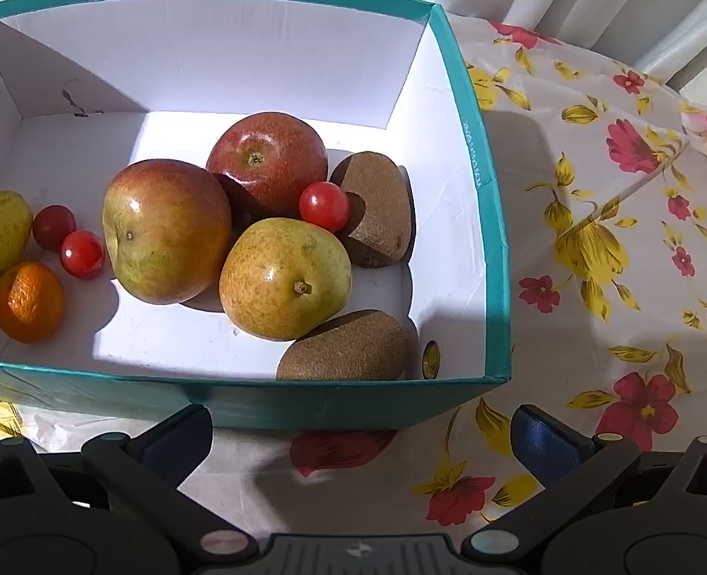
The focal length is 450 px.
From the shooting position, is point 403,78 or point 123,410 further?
point 403,78

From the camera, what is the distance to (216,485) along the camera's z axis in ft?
0.66

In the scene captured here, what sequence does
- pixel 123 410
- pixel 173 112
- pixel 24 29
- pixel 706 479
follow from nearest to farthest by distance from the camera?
pixel 706 479
pixel 123 410
pixel 24 29
pixel 173 112

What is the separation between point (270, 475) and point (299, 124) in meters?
0.18

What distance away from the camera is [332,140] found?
0.976 feet

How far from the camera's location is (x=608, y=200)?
32.8cm

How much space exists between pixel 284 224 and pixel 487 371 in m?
0.11

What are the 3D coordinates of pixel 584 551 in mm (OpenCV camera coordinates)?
(31, 36, 49)

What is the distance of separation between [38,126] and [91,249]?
0.14 meters

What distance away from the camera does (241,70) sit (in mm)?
257

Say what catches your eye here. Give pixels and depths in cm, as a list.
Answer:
- teal cardboard box (483, 205): 16.9 cm

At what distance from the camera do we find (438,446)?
22.9 centimetres

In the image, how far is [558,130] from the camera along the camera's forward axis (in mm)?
354

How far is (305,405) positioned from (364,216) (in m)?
0.12

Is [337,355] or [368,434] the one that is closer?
[337,355]

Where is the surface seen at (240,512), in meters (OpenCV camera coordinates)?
(-0.055, 0.109, 0.199)

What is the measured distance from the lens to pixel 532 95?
1.197ft

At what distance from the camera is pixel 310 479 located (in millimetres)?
212
